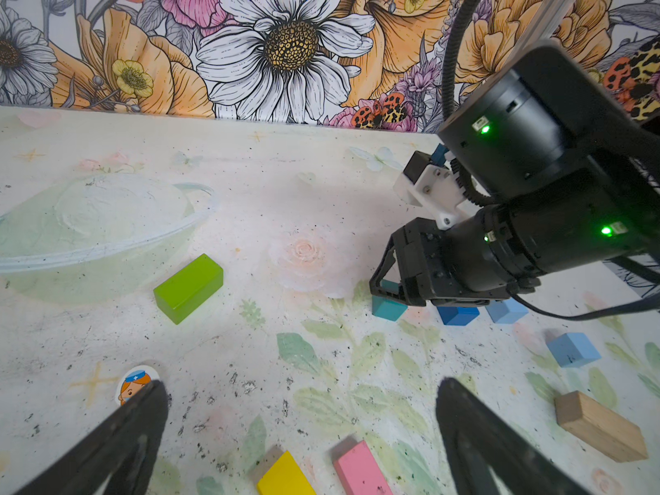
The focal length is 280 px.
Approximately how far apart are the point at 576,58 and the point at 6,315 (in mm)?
1000

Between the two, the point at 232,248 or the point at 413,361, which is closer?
the point at 413,361

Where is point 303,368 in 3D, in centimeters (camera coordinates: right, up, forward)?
(-2.8, -11.0, 27.5)

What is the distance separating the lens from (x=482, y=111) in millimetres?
164

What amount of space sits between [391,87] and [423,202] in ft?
1.593

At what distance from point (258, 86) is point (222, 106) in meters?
0.082

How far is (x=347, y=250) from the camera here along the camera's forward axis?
1.294 feet

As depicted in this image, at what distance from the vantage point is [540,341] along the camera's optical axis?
39.3 centimetres

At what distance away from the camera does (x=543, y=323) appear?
417 mm

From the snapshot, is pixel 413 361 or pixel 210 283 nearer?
pixel 210 283

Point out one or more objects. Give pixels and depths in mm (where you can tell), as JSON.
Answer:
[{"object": "small round figure sticker", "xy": [134, 384]}, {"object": "yellow brick", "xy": [286, 475], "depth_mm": 209}]

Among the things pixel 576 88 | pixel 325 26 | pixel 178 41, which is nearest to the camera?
pixel 576 88

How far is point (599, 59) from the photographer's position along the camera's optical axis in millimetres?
600

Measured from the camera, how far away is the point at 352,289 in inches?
13.93

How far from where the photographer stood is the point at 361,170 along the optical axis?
1.776ft

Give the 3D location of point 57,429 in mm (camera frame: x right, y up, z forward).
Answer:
(-201, -126, 191)

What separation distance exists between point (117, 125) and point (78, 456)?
520 millimetres

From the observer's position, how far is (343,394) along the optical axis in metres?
0.273
